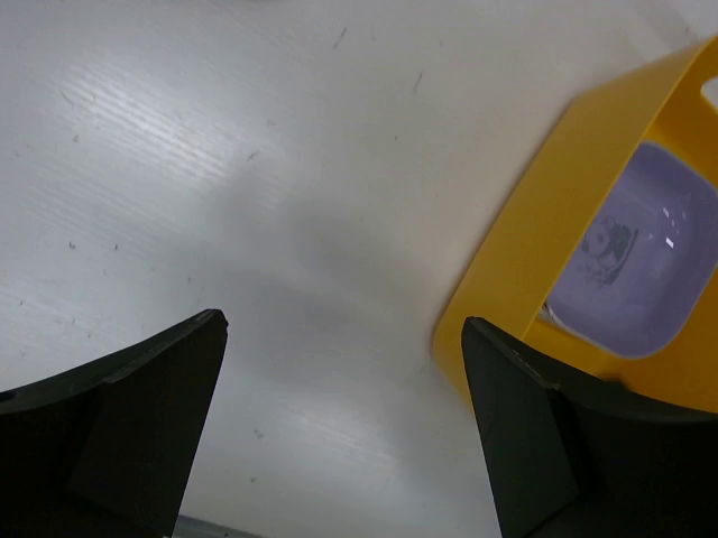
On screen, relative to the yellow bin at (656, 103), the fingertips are lower.
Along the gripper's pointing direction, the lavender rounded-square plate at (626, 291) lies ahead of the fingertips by 5.3 in.
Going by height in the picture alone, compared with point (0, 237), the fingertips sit lower.
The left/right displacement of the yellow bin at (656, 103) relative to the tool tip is 6.9 in right.
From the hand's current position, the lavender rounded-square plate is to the right.
